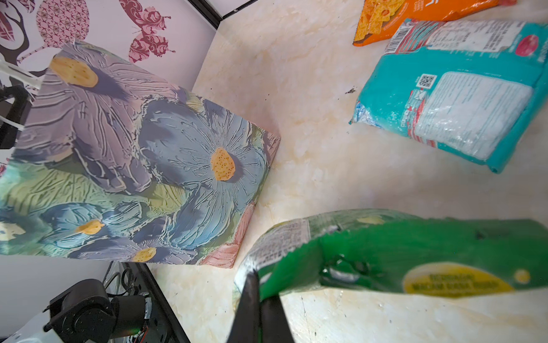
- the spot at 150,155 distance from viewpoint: 6.9 inches.
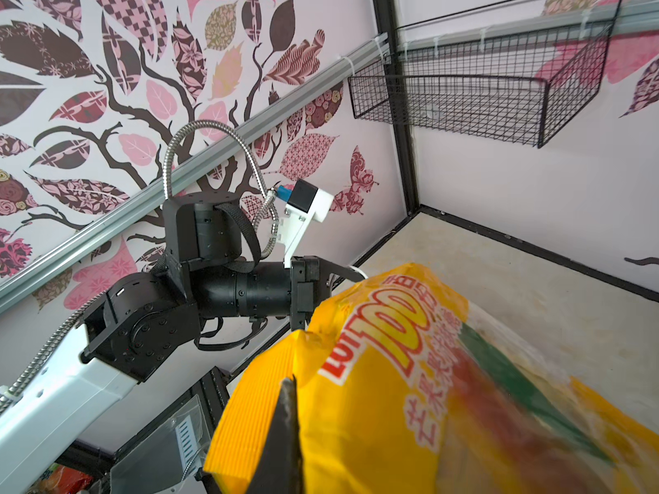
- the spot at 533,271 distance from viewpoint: 25.3 inches.
